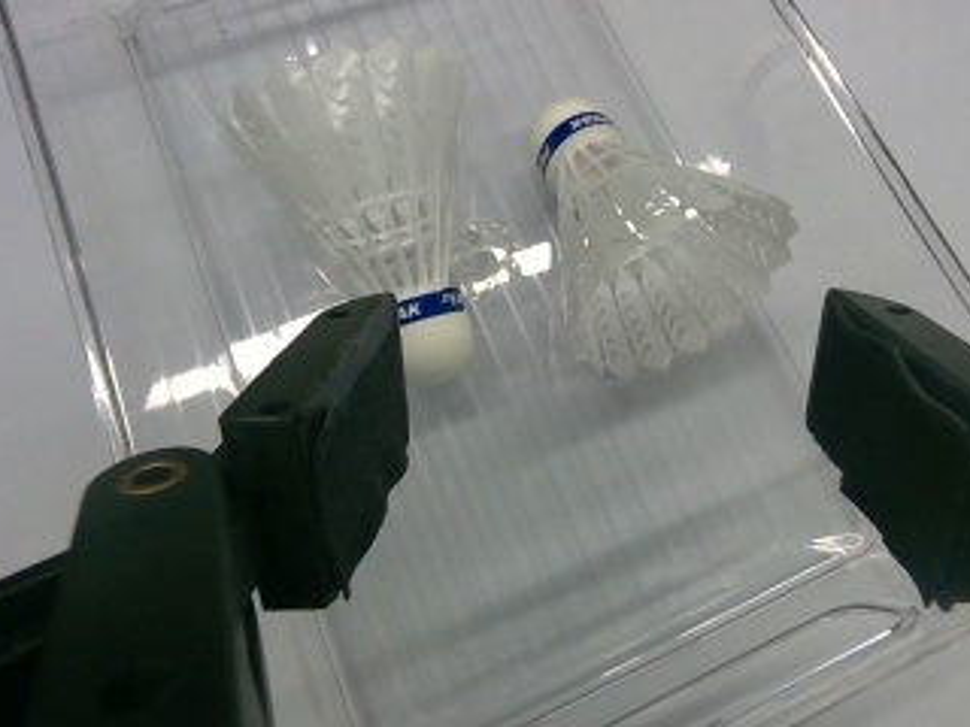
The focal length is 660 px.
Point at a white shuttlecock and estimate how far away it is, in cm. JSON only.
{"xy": [674, 292], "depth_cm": 19.8}
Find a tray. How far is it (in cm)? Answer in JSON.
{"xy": [628, 570], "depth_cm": 18.1}
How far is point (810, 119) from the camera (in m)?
0.229
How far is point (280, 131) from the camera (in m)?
0.150
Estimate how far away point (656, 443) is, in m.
0.192
